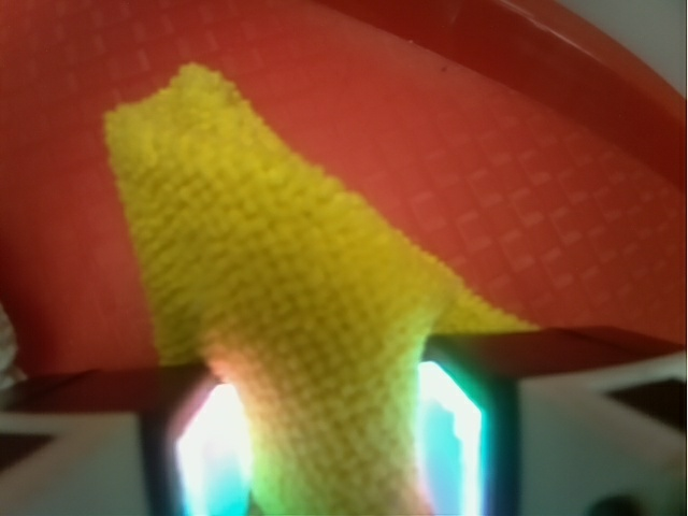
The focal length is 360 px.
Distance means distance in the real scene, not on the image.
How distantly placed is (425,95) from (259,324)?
0.06 m

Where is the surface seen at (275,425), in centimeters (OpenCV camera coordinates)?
(-0.9, 2.9, 6.4)

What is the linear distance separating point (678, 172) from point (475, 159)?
0.214ft

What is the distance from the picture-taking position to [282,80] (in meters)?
0.08

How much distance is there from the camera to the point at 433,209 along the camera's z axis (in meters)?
0.08

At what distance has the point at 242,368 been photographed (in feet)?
0.21

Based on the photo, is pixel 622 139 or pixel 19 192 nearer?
pixel 19 192

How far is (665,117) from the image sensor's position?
0.08 m

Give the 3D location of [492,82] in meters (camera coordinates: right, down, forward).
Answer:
(0.042, -0.045, 0.086)

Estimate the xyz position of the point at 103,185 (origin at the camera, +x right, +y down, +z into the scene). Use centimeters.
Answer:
(-4.3, -1.5, 6.7)

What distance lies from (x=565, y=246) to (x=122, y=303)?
9.8 centimetres

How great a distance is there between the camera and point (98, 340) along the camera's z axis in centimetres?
6.3

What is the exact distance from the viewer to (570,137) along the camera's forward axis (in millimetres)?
87

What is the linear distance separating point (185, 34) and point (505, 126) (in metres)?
0.08

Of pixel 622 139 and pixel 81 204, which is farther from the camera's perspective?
pixel 622 139

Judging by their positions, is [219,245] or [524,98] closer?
[219,245]

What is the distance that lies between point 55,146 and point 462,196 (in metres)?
0.09

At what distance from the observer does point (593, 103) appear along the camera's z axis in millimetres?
84

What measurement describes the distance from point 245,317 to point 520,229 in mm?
64

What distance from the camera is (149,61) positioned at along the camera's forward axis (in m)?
0.07

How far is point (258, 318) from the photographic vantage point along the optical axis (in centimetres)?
6.5
